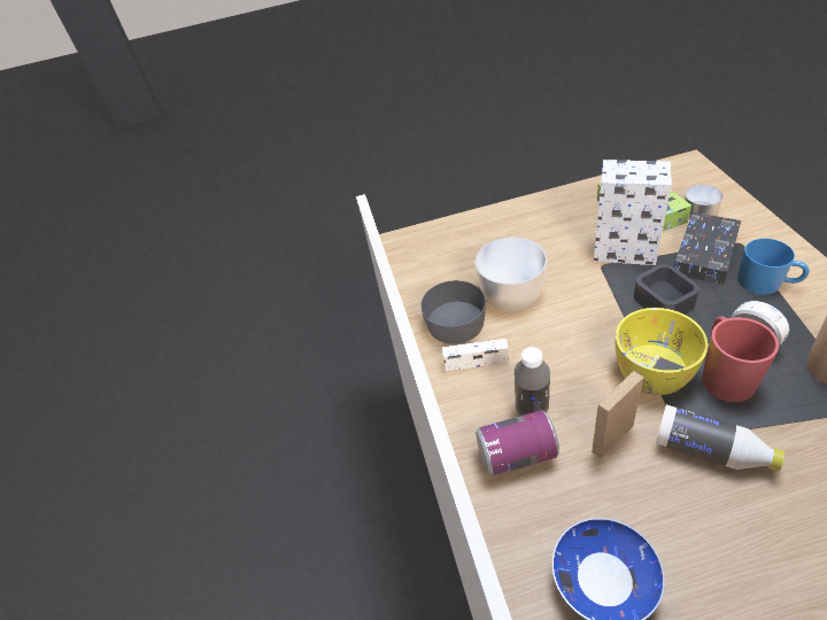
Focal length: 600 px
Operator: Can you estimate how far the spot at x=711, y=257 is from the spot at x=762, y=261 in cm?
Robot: 9.5
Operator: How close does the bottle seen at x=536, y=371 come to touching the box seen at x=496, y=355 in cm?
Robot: 7.2
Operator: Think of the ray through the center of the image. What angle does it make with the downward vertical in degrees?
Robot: 45
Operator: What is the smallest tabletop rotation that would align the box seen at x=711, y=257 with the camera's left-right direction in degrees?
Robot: 62
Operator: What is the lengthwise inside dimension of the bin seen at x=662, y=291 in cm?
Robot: 7.7
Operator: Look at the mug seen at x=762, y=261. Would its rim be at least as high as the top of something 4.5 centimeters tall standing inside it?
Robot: Yep
